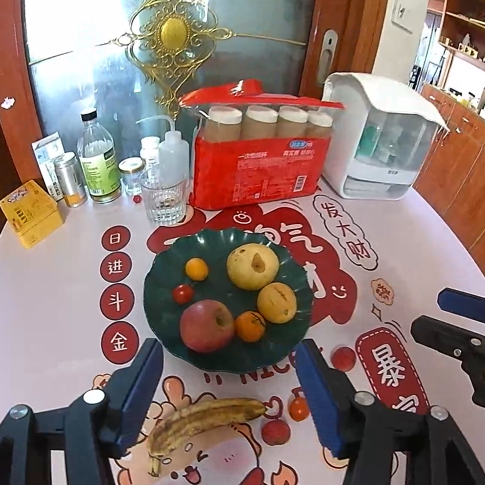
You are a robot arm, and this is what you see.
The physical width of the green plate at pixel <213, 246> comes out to 236 mm.
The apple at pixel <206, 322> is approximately 64 mm in width.
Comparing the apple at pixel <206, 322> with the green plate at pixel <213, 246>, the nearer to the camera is the apple.
